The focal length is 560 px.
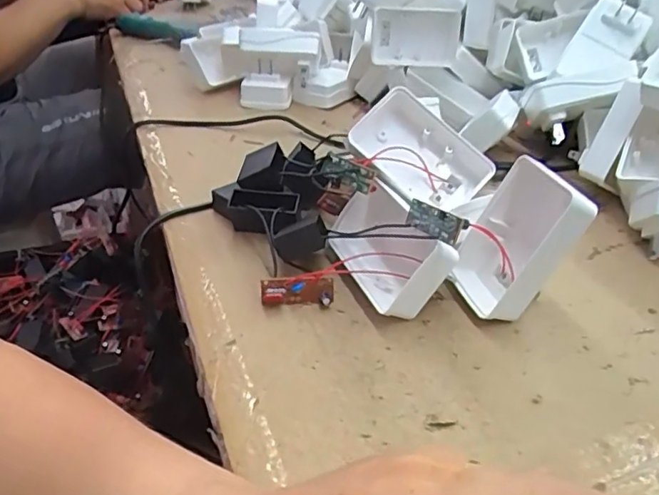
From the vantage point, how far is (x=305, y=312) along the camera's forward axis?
0.35m

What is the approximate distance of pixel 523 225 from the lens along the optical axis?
345mm

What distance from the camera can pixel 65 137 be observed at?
93.8 cm

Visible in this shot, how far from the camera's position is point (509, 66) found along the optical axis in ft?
1.93

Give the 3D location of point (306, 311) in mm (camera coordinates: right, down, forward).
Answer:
(-14, 39, 348)

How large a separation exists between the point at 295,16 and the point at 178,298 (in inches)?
20.02

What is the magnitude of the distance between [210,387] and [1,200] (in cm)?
82.6

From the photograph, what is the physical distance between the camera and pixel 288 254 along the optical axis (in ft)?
1.20

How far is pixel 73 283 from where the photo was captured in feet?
2.49

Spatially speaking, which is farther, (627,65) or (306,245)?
(627,65)

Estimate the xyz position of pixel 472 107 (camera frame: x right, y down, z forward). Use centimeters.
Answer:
(15.5, -15.2, 61.0)

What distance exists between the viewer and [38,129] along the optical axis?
934 millimetres

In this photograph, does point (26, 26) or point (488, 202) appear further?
point (26, 26)

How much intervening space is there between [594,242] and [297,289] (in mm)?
226

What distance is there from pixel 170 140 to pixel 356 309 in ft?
1.06

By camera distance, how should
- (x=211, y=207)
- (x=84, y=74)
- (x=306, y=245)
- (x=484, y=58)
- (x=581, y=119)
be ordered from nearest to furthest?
(x=306, y=245)
(x=211, y=207)
(x=581, y=119)
(x=484, y=58)
(x=84, y=74)

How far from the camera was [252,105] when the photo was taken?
0.63 m

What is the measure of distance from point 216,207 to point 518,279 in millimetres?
233

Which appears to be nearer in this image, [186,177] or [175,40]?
[186,177]

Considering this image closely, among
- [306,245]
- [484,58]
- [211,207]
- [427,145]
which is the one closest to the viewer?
[306,245]

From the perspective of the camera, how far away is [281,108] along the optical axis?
2.071ft

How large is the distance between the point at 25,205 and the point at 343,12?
25.11 inches

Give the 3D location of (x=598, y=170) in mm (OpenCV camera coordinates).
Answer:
(216, -62, 450)
